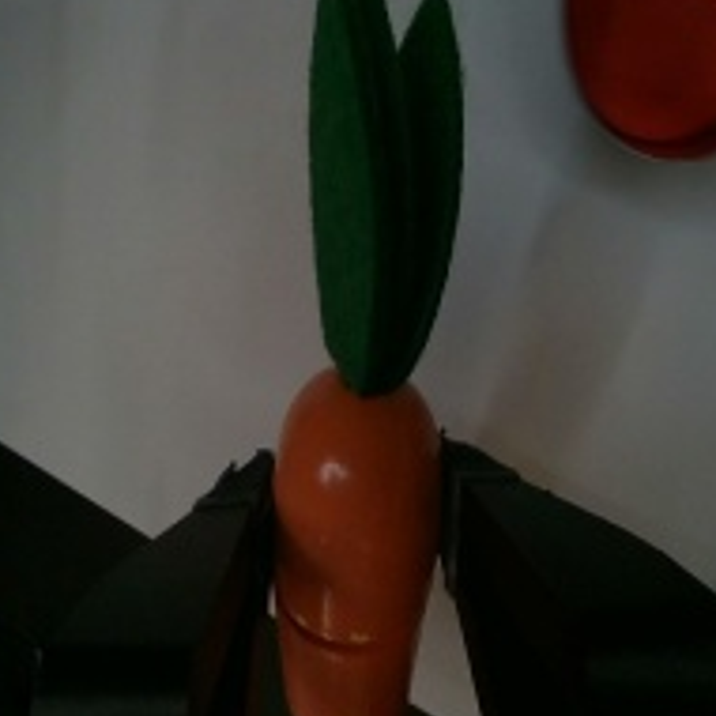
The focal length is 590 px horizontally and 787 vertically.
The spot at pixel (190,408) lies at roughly 23.7 cm from the camera.
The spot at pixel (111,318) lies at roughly 24.0 cm from the camera.
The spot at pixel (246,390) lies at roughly 22.5 cm from the camera.
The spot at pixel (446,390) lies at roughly 19.8 cm from the camera.
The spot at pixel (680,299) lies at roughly 16.9 cm from the camera.
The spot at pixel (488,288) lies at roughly 18.6 cm from the camera.
